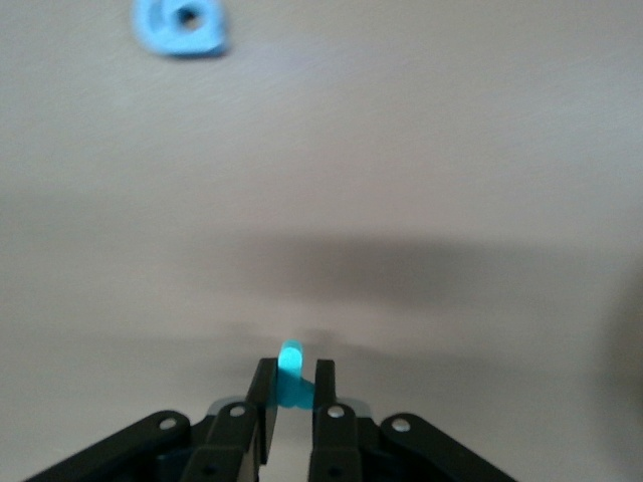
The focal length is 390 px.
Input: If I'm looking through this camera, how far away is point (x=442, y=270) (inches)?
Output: 7.4
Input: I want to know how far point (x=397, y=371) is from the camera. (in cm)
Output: 19.8
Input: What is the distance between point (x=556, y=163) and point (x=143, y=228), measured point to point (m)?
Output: 0.195
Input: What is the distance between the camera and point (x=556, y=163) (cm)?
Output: 18.0
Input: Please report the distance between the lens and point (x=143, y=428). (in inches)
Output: 4.3
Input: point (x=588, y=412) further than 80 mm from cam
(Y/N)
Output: Y
